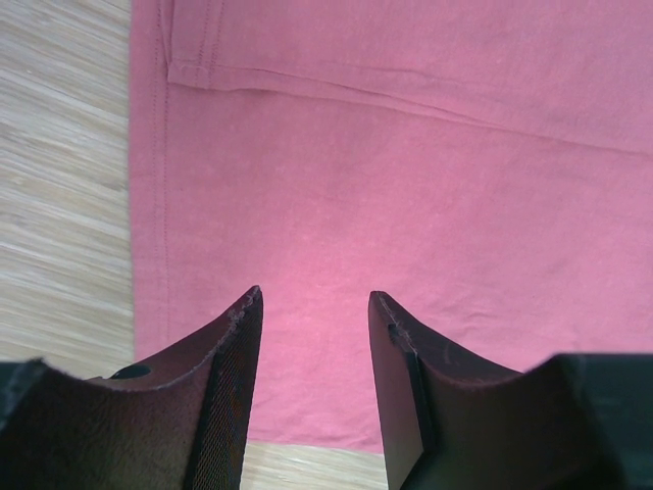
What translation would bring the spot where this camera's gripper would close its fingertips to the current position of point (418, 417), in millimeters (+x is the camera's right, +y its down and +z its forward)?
(20, 13, -75)

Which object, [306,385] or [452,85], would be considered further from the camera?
[306,385]

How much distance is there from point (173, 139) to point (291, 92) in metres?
0.067

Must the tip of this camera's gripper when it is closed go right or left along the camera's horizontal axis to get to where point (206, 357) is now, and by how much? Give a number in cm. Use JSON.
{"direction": "left", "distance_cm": 2.2}

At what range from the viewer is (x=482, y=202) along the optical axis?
24.0cm

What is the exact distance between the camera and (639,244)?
0.260 metres

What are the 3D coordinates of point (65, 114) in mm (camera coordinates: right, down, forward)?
(-135, -68, 204)

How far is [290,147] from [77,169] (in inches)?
4.58

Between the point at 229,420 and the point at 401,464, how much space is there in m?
0.041

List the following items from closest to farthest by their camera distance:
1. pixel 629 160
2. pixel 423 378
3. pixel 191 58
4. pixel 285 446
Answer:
pixel 423 378 → pixel 191 58 → pixel 629 160 → pixel 285 446

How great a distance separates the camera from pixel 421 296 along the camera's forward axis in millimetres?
264

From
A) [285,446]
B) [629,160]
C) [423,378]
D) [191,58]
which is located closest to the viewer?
[423,378]

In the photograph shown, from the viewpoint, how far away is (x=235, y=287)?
251 mm

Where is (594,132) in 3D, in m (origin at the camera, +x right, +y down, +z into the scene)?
(0.153, -0.066, 0.226)

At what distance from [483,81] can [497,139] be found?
3.3cm

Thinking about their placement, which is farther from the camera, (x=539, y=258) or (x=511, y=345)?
(x=511, y=345)

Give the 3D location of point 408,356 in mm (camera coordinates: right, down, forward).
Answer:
(17, 23, 84)

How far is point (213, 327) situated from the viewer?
104 millimetres

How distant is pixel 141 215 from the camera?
0.228 meters

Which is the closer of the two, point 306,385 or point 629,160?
point 629,160

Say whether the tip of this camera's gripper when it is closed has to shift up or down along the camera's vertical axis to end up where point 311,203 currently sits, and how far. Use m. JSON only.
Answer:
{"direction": "up", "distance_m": 0.043}

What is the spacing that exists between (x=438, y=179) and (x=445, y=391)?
0.188 metres

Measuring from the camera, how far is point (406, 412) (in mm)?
84

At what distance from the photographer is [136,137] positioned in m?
0.210

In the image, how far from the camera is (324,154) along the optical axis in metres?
0.221

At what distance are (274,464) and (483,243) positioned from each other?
235 mm

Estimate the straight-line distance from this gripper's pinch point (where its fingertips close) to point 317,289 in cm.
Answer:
10.7
